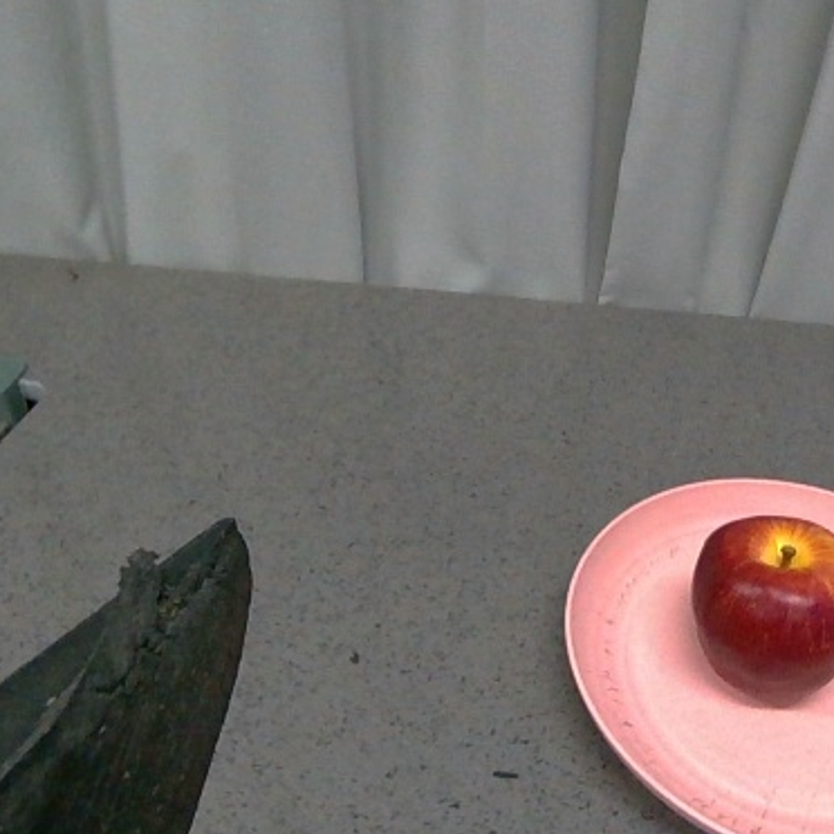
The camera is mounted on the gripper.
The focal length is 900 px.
How much should the claw move across and up or down to aim at the apple?
[A] left by 10 centimeters, then up by 20 centimeters
[B] left by 10 centimeters, then down by 20 centimeters
[C] right by 10 centimeters, then down by 20 centimeters
[D] right by 10 centimeters, then up by 20 centimeters
[C] right by 10 centimeters, then down by 20 centimeters
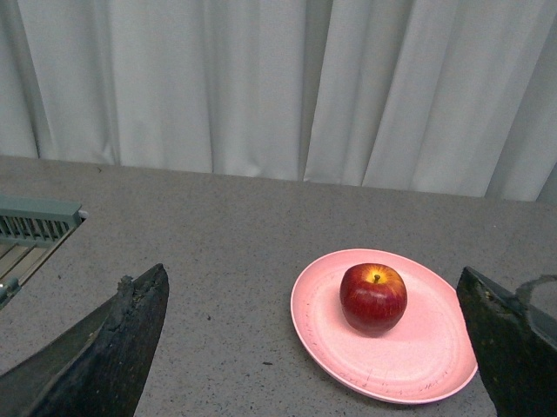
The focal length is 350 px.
How much should the claw move across and up or down to aim at the plate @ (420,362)?
[A] left by 15 centimeters, then up by 28 centimeters
[B] right by 15 centimeters, then down by 28 centimeters
[C] left by 15 centimeters, then down by 28 centimeters
[D] right by 15 centimeters, then up by 28 centimeters
[B] right by 15 centimeters, then down by 28 centimeters
